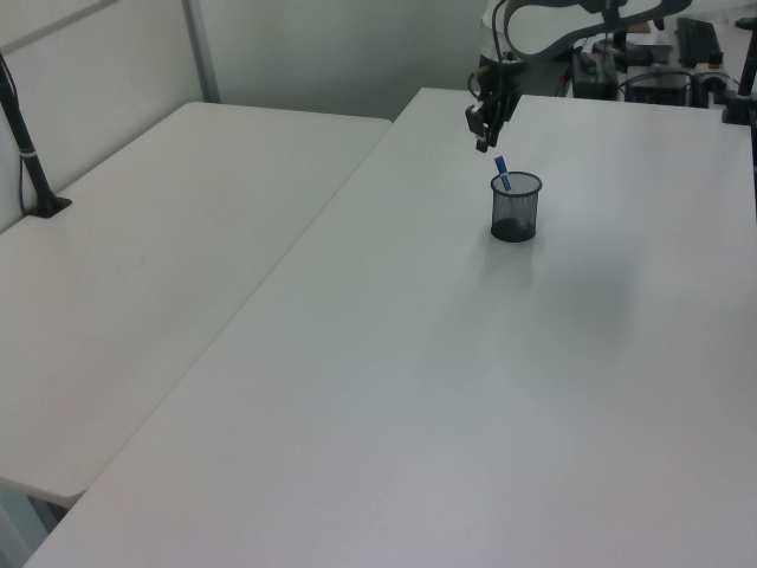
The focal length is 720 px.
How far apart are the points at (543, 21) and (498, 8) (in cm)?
14.3
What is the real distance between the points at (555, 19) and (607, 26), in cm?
7.0
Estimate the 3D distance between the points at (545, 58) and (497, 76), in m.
0.16
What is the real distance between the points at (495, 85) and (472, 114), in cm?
5.8
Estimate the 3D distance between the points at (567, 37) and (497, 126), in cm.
31.2
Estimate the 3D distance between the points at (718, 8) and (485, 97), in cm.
38.8
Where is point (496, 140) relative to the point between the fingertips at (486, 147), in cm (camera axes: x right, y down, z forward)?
1.6, -1.1, -0.8
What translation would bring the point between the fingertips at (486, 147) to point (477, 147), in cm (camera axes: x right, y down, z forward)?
-2.0, 0.4, -2.0
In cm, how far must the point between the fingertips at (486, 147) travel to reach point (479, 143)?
3.2
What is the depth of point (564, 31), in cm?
98.3
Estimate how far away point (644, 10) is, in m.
0.92
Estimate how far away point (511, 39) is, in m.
1.03
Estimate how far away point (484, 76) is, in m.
1.20
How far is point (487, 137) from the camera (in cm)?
127.6
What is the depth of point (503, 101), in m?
1.25
